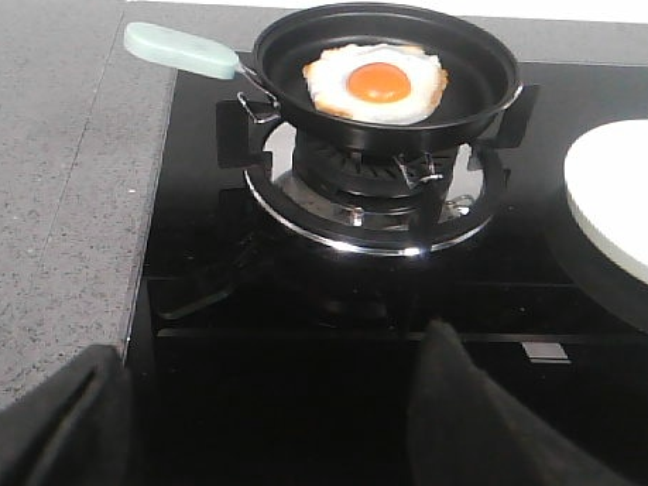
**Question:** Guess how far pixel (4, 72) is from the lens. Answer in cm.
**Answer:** Roughly 55.8cm from the viewpoint.

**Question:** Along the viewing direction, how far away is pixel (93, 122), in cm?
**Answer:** Looks like 51.7cm.

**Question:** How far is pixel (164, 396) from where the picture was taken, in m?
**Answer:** Pixel (164, 396) sits about 0.342m away.

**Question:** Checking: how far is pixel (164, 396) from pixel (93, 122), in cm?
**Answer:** ~26.1cm

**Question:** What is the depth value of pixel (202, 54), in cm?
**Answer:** It's about 38.2cm away.

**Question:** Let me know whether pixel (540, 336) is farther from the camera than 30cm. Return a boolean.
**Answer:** True

